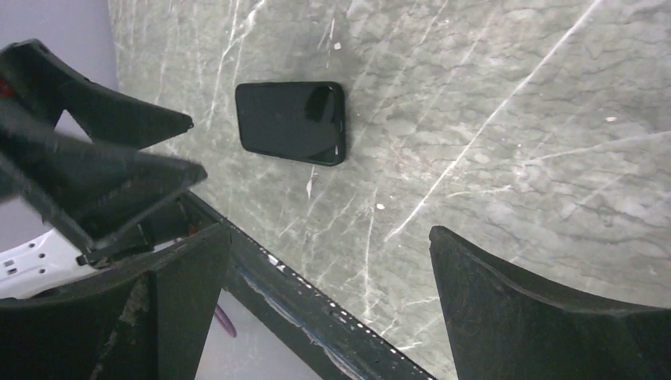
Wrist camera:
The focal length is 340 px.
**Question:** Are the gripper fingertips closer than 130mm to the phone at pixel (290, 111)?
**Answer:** no

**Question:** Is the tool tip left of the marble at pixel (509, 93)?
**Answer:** yes

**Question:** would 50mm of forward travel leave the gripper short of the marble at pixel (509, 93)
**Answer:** yes

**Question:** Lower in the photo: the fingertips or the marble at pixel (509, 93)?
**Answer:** the fingertips

